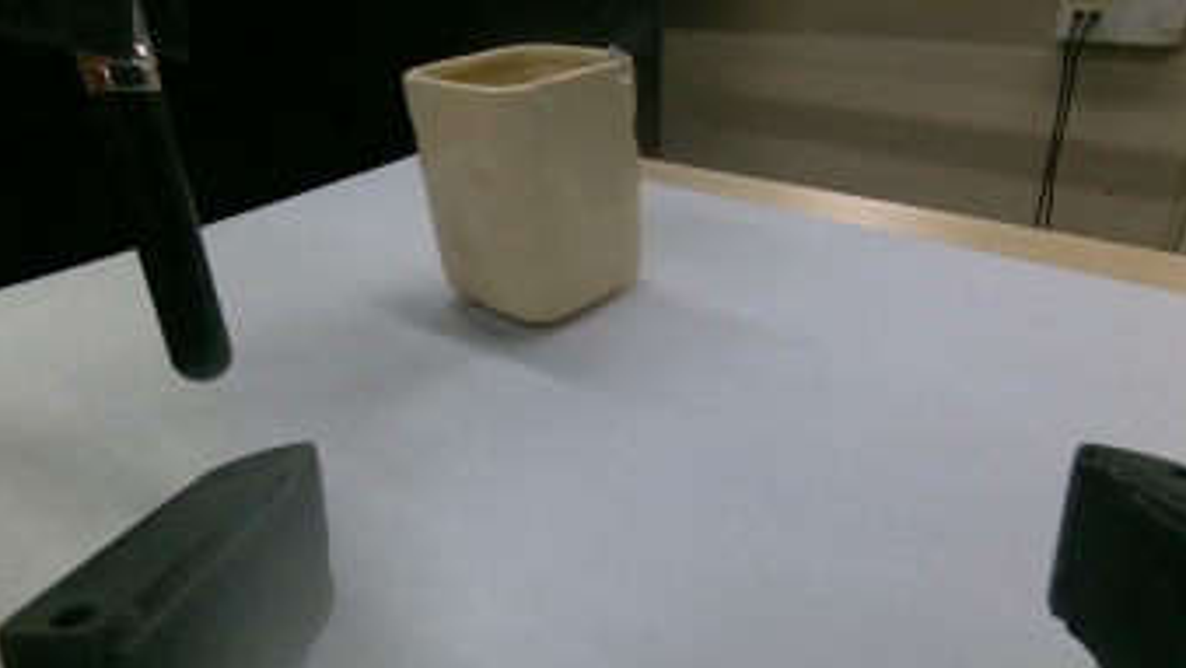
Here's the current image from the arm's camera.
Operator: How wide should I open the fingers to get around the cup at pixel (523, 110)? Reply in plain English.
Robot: The span of the cup at pixel (523, 110) from edge to edge is 10 centimeters.
